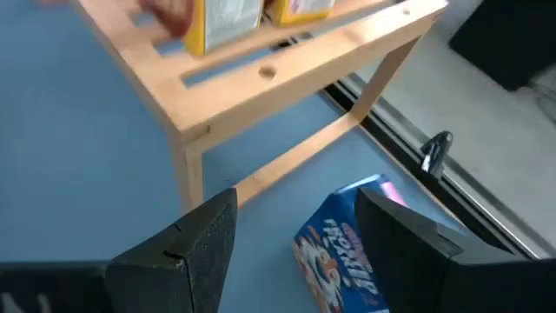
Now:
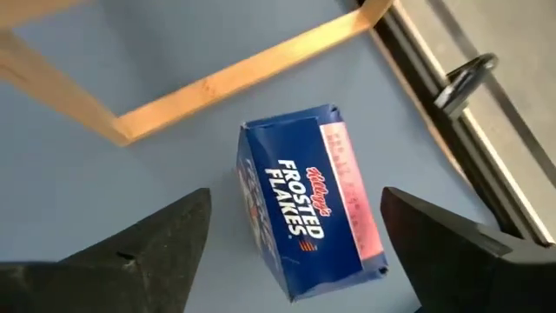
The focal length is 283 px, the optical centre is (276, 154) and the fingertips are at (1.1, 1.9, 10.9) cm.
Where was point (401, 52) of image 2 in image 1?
[387, 137]
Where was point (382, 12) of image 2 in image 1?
[367, 112]
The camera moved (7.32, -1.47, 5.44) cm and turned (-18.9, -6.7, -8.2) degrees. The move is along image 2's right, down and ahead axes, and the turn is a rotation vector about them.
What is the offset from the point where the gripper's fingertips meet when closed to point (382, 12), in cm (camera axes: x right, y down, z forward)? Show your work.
Same point in image 1: (367, 112)
Lens distortion: small
With the camera's turn undone = (367, 112) rotated by (18.9, 6.7, 8.2) degrees = (431, 22)
Parallax in x = 431 - 382 = 49 px
Pixels from centre = 431 - 276 = 155 px
Depth = (focal length * move right - pixels from centre * move ahead) / parallax = (283 * 7.32 - 155 * 5.44) / 49 = (2071.56 - 843.2) / 49 = 1228.36 / 49 = 25.1 cm
Right of the camera = (x - centre x) * depth / focal length = (382 - 276) * 25.1 / 283 = 9.4 cm
Down from the camera = (y - centre y) * depth / focal length = (12 - 154) * 25.1 / 283 = -12.6 cm
From the fingertips = (right, down, depth) - fingertips = (9.4, -12.6, 25.1) - (1.1, 1.9, 10.9) = (8.3, -14.5, 14.2) cm
Between the fingers? no
